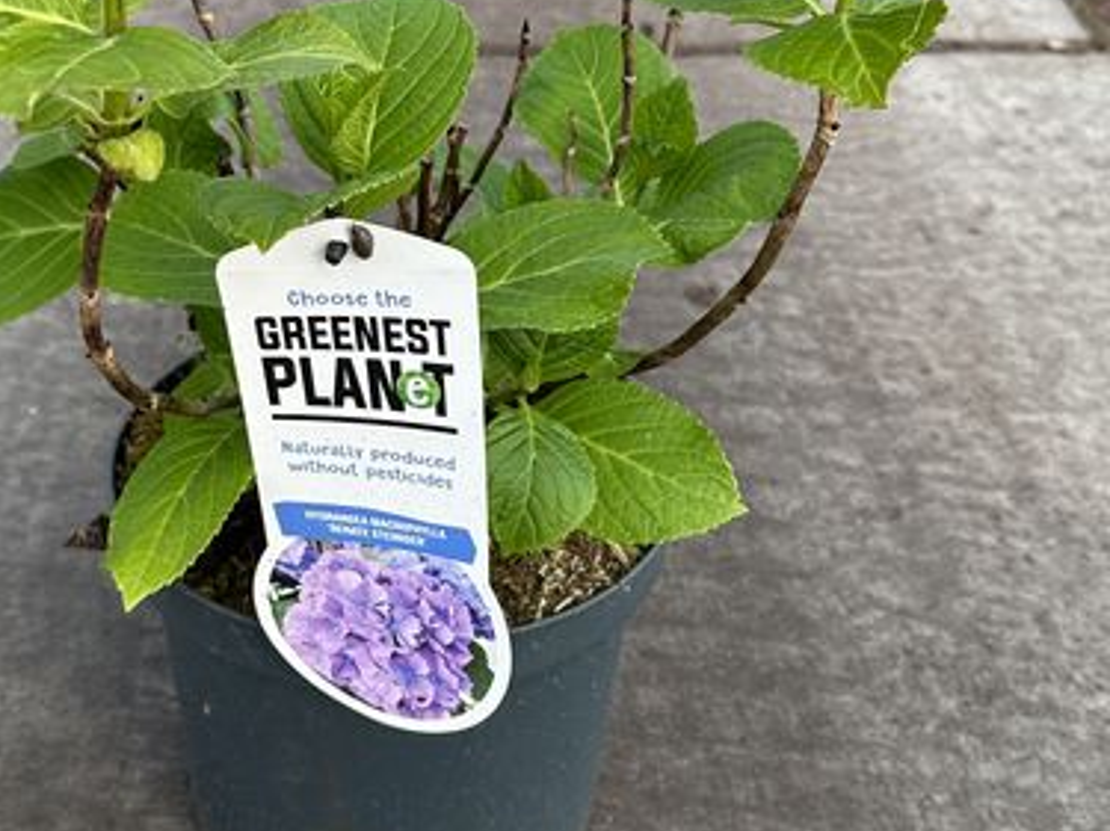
true width of the plant tag:
3.3 inches
true length of the plant tag:
7.4 inches
the plant pot rim real-world length:
7.9 inches
